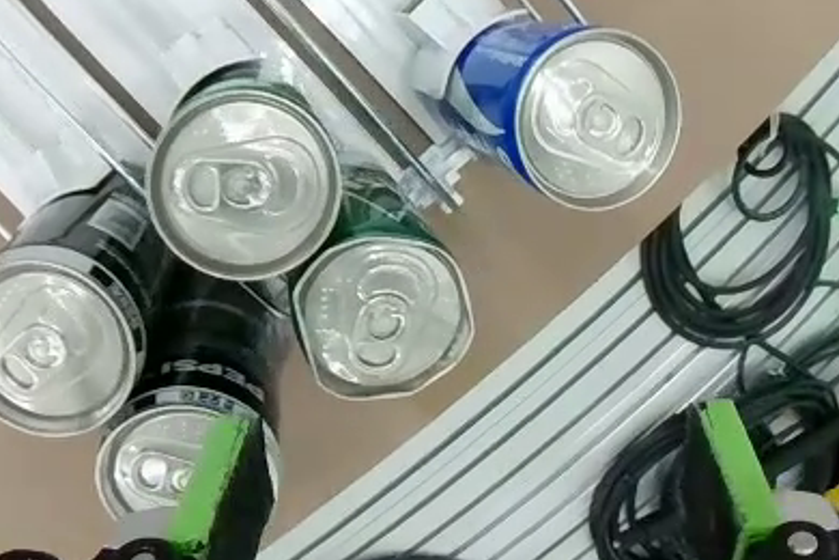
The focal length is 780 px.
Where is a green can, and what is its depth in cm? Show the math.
Pixel: (384, 306)
Opposite edges: (300, 335), (439, 241)
Apparent size = √((439 - 300)² + (335 - 241)²) = 168 px
Real size ≈ 4.6 cm
Distance from the camera = focal length · real size / apparent size = 780 · 4.6 / 168 = 21.4 cm
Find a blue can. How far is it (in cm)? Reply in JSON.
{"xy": [575, 104], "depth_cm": 20.9}
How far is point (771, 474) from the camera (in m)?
0.55
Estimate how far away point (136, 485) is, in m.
0.21
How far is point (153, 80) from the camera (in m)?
0.32
